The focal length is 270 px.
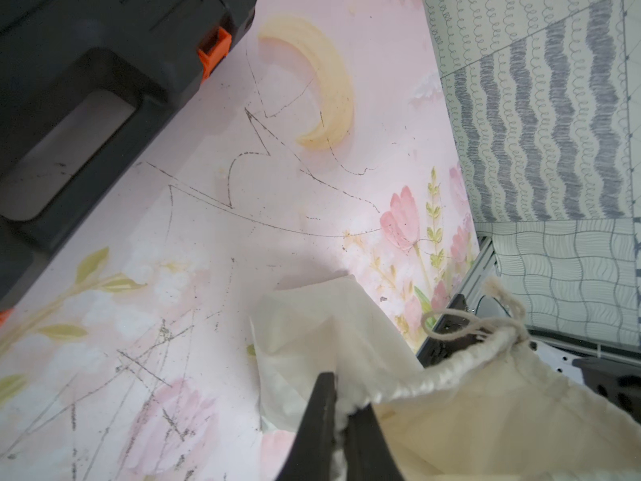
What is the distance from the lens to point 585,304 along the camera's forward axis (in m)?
0.605

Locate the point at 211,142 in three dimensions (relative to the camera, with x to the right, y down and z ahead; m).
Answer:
(-0.107, -0.091, 0.272)

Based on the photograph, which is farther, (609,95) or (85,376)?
(609,95)

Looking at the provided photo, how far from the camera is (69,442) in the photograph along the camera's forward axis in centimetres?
21.6

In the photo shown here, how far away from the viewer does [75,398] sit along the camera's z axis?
21.8cm

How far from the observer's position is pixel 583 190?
0.505 meters

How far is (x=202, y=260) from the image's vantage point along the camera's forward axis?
26.9 cm

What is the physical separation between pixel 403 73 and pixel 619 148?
0.407m

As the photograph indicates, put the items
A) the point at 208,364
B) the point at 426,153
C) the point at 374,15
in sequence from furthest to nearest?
the point at 426,153, the point at 374,15, the point at 208,364

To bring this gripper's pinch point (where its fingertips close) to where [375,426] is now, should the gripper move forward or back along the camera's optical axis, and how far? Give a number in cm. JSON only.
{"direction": "back", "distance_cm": 2.7}

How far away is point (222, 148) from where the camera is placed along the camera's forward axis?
27.9 cm

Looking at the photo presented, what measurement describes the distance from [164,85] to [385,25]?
400 millimetres

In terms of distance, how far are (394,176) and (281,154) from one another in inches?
8.37

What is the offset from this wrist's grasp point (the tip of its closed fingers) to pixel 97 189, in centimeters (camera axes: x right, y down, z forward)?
(-14.9, -7.9, 8.7)

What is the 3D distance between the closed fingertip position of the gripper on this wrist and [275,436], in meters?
0.278

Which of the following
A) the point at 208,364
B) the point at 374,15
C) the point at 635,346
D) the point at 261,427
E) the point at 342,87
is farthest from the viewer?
the point at 635,346

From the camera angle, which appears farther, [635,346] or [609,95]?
[635,346]

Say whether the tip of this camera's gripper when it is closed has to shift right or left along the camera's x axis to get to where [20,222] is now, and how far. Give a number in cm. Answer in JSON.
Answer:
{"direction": "left", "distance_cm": 17.6}

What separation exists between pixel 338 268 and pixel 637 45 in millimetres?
564

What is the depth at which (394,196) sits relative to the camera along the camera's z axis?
1.464 ft

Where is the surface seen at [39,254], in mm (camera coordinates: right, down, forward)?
(-154, 7, 159)

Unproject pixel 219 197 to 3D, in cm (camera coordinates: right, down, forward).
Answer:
(-10.0, -4.1, 27.8)

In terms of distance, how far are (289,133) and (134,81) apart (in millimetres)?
164

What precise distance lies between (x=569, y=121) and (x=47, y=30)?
0.704 m

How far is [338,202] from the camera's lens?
371 mm

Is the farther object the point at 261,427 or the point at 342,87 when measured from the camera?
the point at 342,87

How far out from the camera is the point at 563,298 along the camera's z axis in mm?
636
